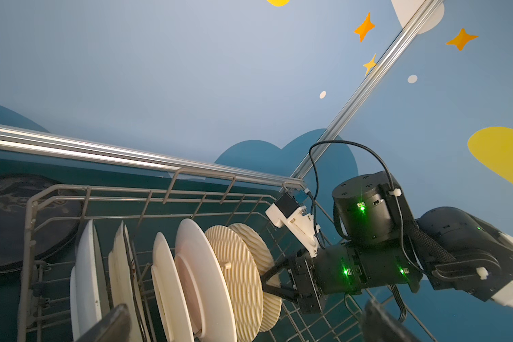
left or right of the gripper, the outermost white plate located at (197,266)?
Answer: Left
How far ahead of your fingertips is the outermost white plate located at (197,266), counting only the way the gripper faces?
Answer: Approx. 15.2 centimetres
